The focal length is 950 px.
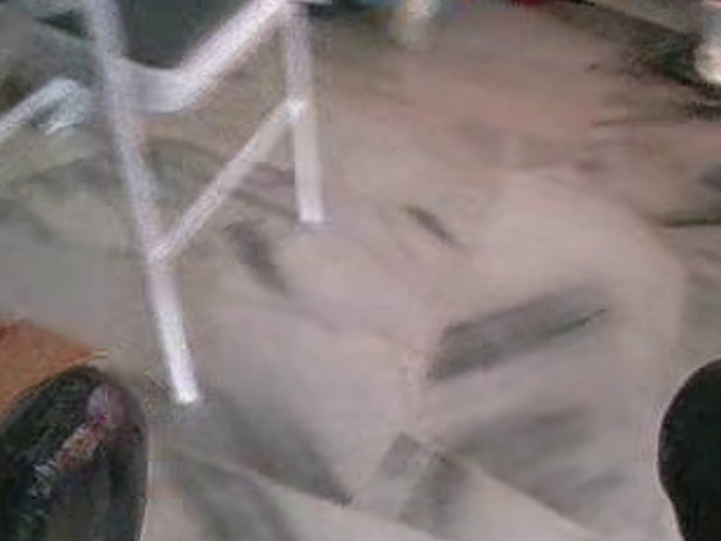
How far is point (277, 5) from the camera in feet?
3.53

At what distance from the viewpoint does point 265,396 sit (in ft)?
3.71

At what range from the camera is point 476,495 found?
1076mm

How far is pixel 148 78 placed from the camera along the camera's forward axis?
882 millimetres

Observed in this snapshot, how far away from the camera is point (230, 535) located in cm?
97.2

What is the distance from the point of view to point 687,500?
0.346ft

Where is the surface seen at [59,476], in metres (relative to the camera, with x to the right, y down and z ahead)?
(-0.024, 0.017, 0.075)

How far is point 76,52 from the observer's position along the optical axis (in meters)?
0.88

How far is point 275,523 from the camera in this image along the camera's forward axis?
0.99 meters

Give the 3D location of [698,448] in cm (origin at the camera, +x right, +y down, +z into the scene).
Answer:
(3.6, 1.9, 10.0)

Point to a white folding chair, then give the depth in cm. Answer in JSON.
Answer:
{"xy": [172, 12], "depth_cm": 95.7}
